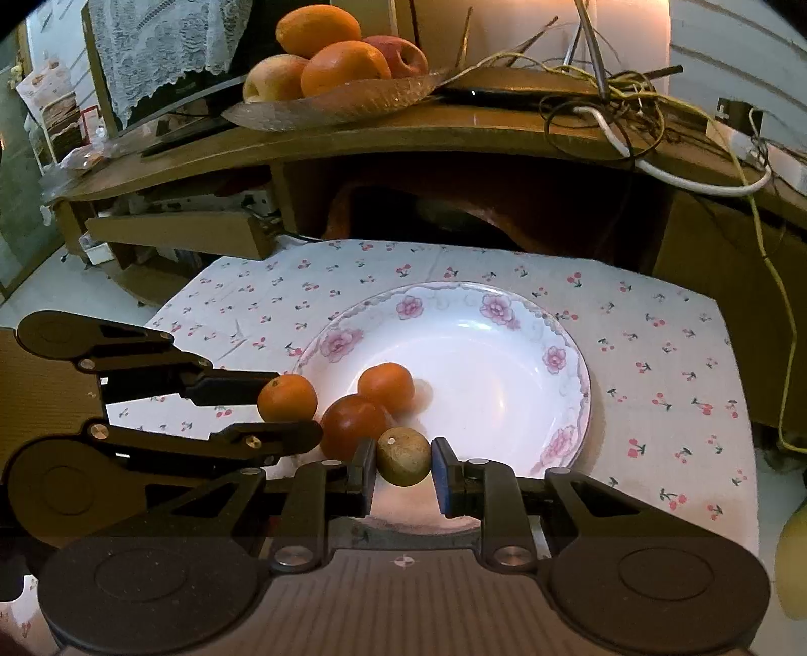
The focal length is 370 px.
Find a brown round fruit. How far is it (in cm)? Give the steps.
Position in the image: (404, 457)
Edge pixels: (403, 427), (404, 487)
Size in the image = sqrt((404 - 403)^2 + (487 - 427)^2) = 60 px
Physical size ≈ 2.3 cm
Distance = focal length * physical size / size in the image = 370 * 2.3 / 60 = 14.2 cm
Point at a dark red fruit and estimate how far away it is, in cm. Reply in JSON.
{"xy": [353, 424], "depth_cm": 18.4}
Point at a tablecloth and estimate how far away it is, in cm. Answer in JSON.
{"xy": [656, 364], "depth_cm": 23.0}
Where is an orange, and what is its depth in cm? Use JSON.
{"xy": [288, 399], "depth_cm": 17.5}
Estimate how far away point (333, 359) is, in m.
0.253
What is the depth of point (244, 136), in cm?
37.6
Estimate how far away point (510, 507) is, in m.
0.074
